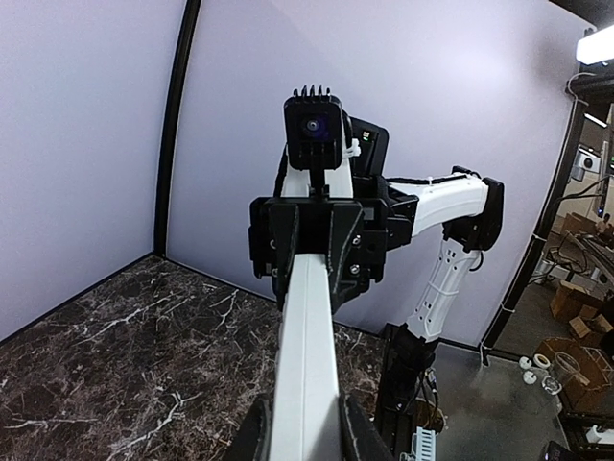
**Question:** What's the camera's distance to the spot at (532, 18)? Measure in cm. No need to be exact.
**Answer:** 52 cm from the camera.

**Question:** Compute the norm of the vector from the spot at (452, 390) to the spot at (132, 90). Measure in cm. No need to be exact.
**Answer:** ~104 cm

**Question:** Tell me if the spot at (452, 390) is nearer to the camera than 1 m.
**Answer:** Yes

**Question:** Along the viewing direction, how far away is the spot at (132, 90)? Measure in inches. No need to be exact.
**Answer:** 27 in from the camera.

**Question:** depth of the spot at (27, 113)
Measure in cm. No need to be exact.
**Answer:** Roughly 43 cm.

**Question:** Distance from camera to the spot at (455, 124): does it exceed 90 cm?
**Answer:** No

